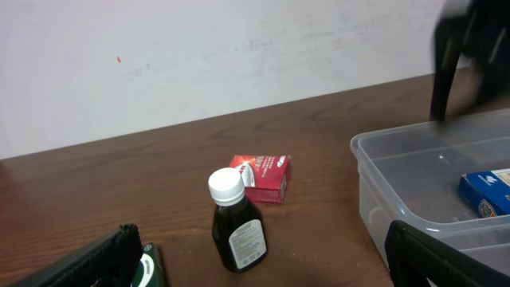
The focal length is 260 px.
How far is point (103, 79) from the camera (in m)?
0.536
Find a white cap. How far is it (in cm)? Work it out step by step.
Location: (225, 180)
Opposite edges: (220, 169), (232, 204)
Size in pixels = sqrt((232 - 220)^2 + (204 - 169)^2) = 37 px
Physical size: about 3.3 cm
Distance from the camera = focal length * physical size / size in pixels = 260 * 3.3 / 37 = 23.2 cm
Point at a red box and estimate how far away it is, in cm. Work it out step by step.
Location: (264, 170)
Opposite edges: (260, 155), (260, 202)
Size in pixels = 202 - 155 = 47 px
Physical size: about 6.7 cm
Distance from the camera = focal length * physical size / size in pixels = 260 * 6.7 / 47 = 37.1 cm
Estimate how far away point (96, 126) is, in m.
0.585
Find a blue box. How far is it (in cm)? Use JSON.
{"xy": [484, 186], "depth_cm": 26.6}
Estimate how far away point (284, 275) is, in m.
0.255
